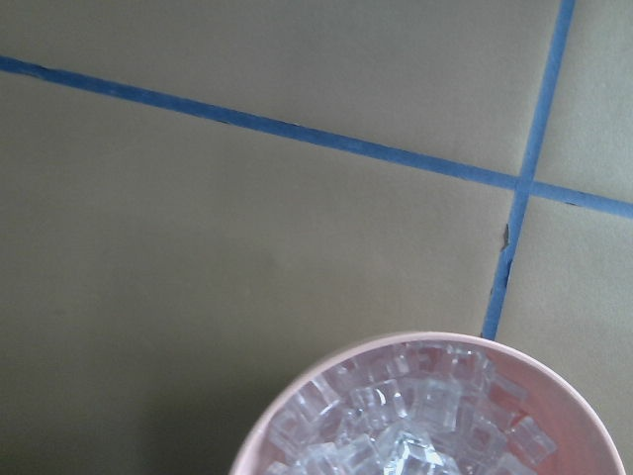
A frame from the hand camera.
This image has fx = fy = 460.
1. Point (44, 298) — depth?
~0.310m
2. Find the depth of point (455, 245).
~0.318m
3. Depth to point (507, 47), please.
~0.317m
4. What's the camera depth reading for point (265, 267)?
~0.314m
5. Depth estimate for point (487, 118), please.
~0.317m
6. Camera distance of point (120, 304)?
~0.312m
